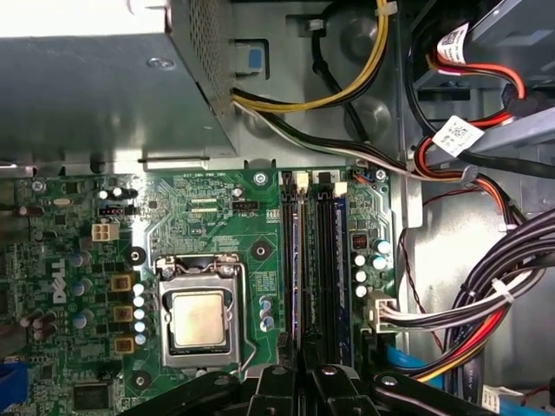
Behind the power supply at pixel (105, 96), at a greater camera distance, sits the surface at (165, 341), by 101 millimeters.
